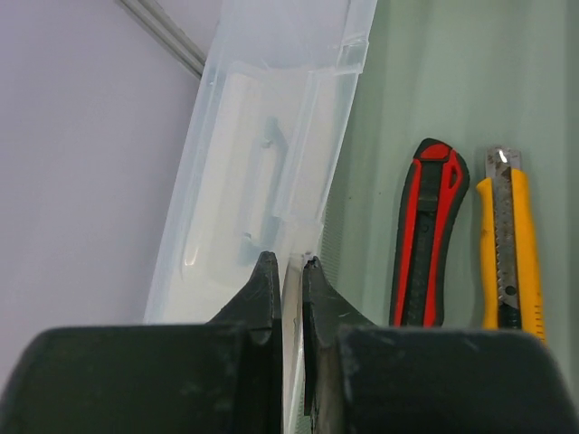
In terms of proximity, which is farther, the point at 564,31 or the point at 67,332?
the point at 564,31

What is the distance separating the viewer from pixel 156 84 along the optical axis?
58.7cm

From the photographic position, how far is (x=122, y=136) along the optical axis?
0.55 meters

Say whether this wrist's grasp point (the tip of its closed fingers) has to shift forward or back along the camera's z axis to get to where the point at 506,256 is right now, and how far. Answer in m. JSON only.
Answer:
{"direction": "forward", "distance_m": 0.124}

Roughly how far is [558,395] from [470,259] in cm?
29.0

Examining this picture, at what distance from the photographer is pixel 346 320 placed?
80mm

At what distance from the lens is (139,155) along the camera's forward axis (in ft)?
1.89

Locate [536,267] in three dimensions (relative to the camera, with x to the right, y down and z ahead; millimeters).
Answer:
(184, 38, 266)

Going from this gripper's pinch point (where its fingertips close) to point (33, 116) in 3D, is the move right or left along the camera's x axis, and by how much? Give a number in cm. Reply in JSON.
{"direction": "left", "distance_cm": 32.5}

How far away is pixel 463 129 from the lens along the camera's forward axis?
32.1 centimetres

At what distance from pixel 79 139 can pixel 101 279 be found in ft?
0.70

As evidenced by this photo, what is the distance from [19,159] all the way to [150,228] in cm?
22.5

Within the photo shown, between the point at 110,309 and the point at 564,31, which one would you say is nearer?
the point at 564,31

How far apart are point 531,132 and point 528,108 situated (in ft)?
0.08

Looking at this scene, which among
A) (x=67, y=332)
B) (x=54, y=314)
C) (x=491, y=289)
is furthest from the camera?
(x=54, y=314)

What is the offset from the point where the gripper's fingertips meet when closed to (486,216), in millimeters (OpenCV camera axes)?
(156, -20, 138)

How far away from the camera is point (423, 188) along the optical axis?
31.6 centimetres

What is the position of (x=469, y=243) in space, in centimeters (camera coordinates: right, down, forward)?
(14.8, 2.2, 29.6)

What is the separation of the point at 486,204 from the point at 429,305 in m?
0.10

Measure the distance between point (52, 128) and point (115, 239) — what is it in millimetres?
183

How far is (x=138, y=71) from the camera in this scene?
1.826 feet

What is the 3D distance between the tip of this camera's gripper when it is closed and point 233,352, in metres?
0.11

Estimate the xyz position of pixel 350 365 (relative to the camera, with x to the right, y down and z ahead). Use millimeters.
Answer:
(5, 14, 32)

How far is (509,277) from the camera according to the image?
0.27 meters

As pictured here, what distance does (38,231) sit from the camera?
45.6 cm

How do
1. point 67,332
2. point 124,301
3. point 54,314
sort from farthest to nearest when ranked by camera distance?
point 124,301 > point 54,314 > point 67,332

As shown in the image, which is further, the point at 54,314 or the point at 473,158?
the point at 54,314
